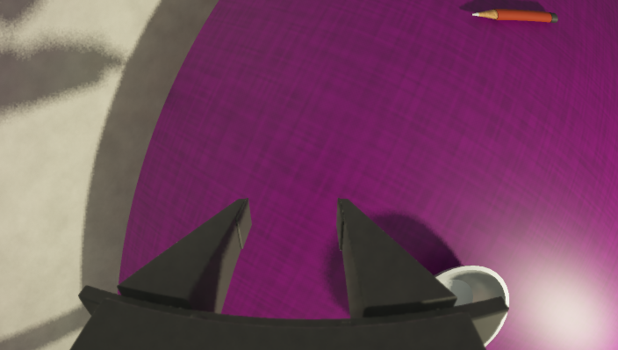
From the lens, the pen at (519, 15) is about 143 millimetres away.
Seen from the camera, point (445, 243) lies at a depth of 172 millimetres.
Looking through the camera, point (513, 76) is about 156 millimetres away.
